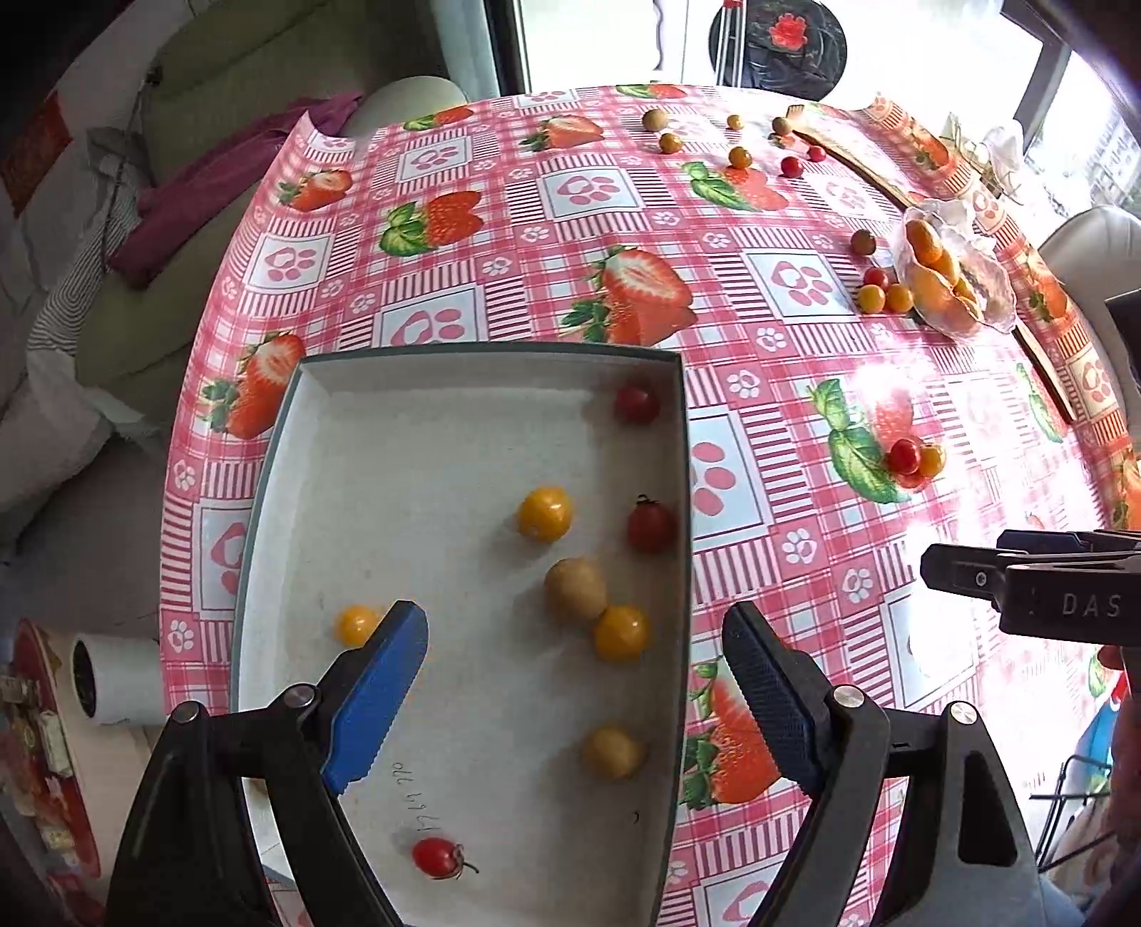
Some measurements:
Input: If a robot wrongly reported which side of the small yellow tomato @ (358,622) the yellow cherry tomato @ (544,516) is on, what did it report, right or left?
Output: left
Input: Numbering the items starting from the image's right edge, which gets number 1, the yellow cherry tomato @ (544,516) or the small yellow tomato @ (358,622)?
Output: the yellow cherry tomato
